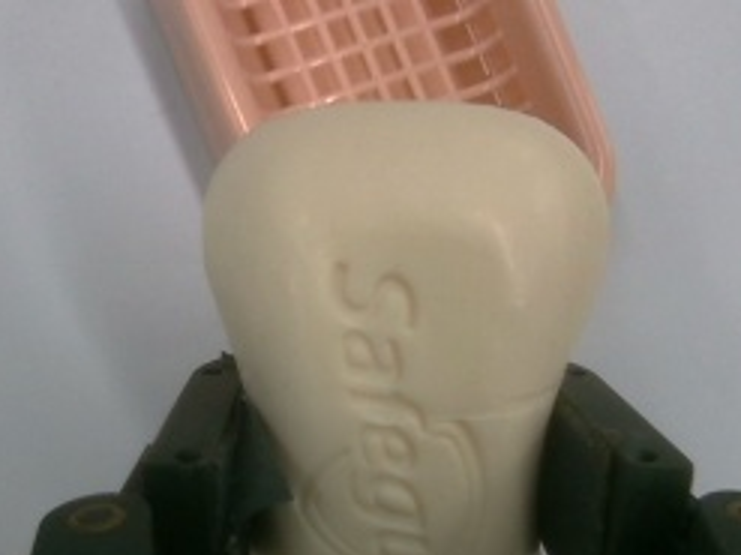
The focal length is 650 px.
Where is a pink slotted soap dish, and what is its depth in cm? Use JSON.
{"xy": [400, 58], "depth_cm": 17.5}
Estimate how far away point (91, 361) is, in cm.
16.5
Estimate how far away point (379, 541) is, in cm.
8.2
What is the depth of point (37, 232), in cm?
16.3
